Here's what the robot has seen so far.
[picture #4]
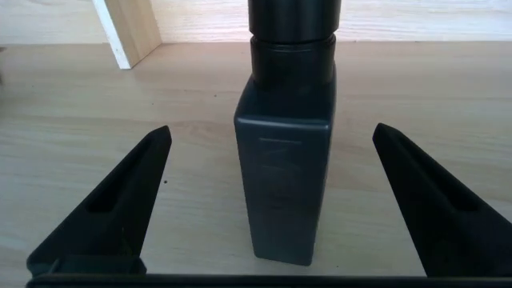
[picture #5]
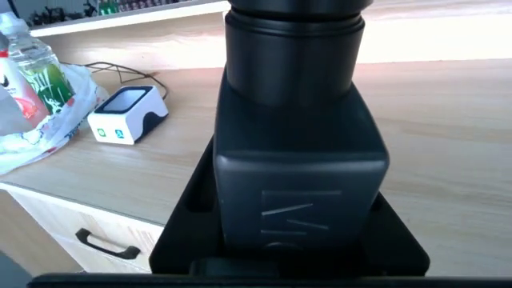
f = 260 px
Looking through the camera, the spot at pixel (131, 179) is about 15.2 inches away.
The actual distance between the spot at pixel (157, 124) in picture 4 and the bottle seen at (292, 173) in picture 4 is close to 8.2 inches.
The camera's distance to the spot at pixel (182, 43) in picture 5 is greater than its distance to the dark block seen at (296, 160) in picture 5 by 26.5 inches.
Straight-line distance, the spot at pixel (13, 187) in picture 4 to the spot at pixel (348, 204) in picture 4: 10.6 inches.
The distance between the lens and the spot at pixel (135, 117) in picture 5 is 18.3 inches.
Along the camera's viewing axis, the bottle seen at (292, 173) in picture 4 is 4.0 inches out.
